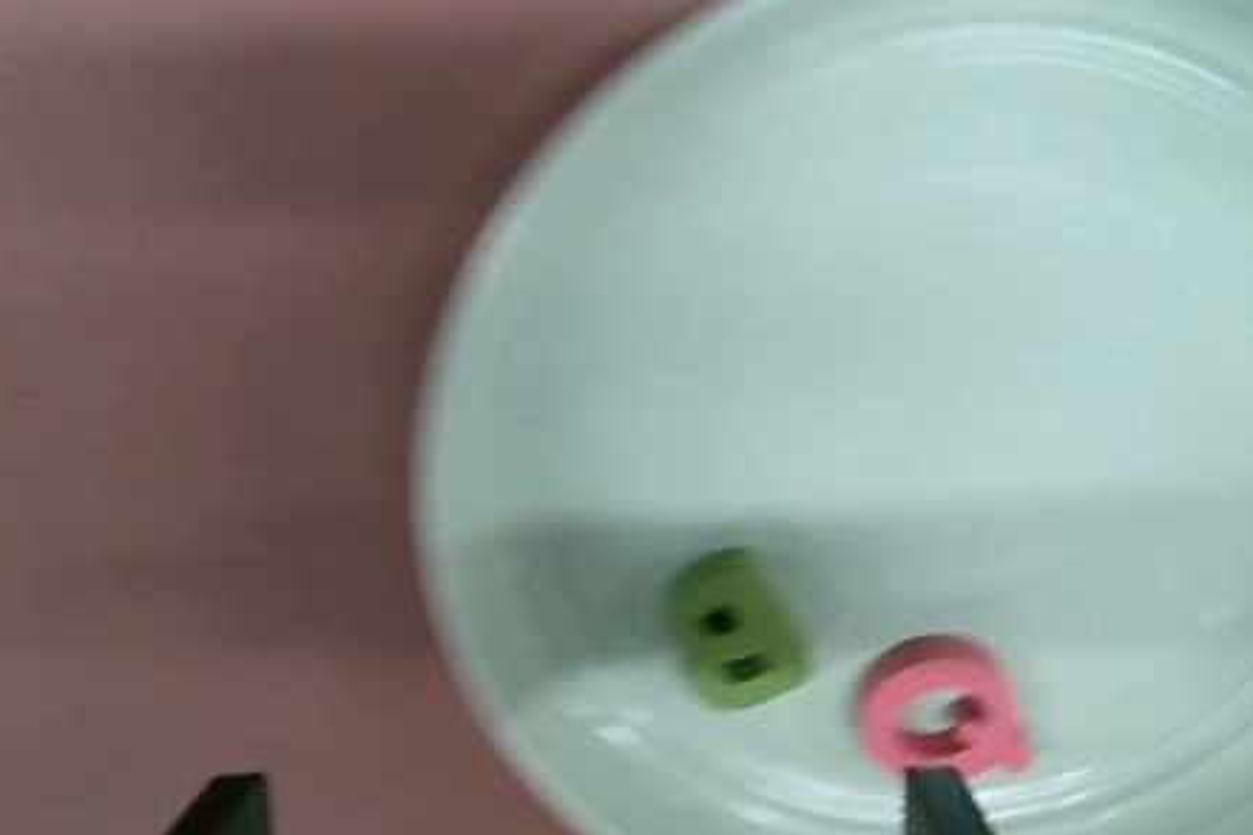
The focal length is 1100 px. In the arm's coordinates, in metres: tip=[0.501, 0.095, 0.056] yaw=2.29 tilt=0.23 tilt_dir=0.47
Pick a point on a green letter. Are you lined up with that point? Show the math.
Green letter: pixel (737, 626)
Going straight down, the gripper lands at: (619, 593)
Error right in the picture: about 0.023 m
Error up in the picture: about -0.006 m
Picture right, in the arm's axes = (cos(yaw), sin(yaw)) = (cos(2.29), sin(2.29)) = (-0.659, 0.752)
Picture up, in the arm's axes = (-sin(yaw), cos(yaw)) = (-0.752, -0.659)
Move = error right * picture right + error up * picture up = 0.023 * (-0.659, 0.752) + (-0.006) * (-0.752, -0.659) = (-0.011, 0.021) m
Target = tip + move = (0.501, 0.095) + (-0.011, 0.021) = (0.490, 0.116) m
Distance to move = sqrt((-0.011)^2 + 0.021^2) = 0.024 m
Lined up (within 0.02 m)? 0.024 >= 0.02, so no
